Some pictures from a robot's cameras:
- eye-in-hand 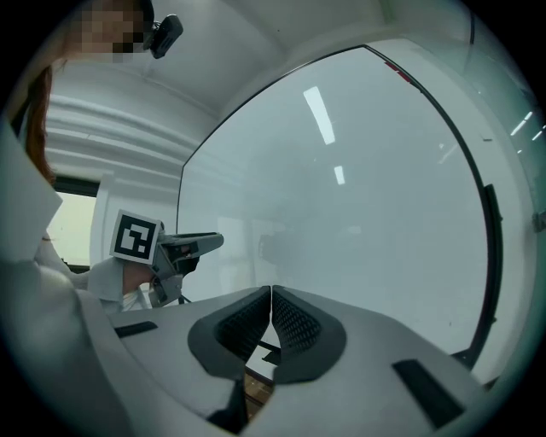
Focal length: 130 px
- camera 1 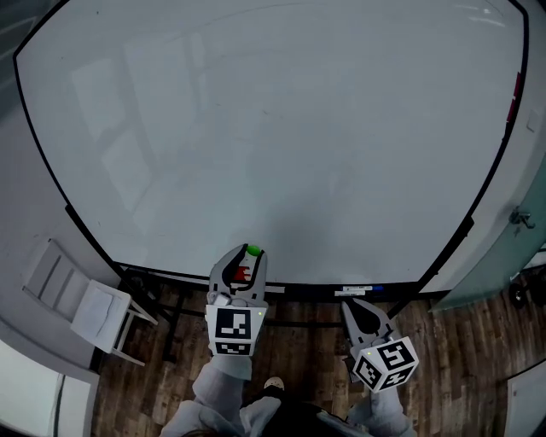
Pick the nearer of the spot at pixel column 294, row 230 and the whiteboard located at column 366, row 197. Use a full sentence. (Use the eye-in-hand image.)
Looking at the spot at pixel column 294, row 230 and the whiteboard located at column 366, row 197, the camera sits closer to the whiteboard located at column 366, row 197.
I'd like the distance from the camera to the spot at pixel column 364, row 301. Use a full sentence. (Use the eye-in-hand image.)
Seen from the camera, the spot at pixel column 364, row 301 lies at a depth of 0.168 m.
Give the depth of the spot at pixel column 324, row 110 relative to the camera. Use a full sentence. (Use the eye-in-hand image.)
The distance from the camera to the spot at pixel column 324, row 110 comes out to 0.245 m.
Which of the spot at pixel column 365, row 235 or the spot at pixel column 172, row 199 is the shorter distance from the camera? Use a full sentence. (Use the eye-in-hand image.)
Of the spot at pixel column 172, row 199 and the spot at pixel column 365, row 235, the one nearer the lens is the spot at pixel column 365, row 235.
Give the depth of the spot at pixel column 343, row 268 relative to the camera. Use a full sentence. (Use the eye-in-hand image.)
The spot at pixel column 343, row 268 has a depth from the camera of 0.197 m.
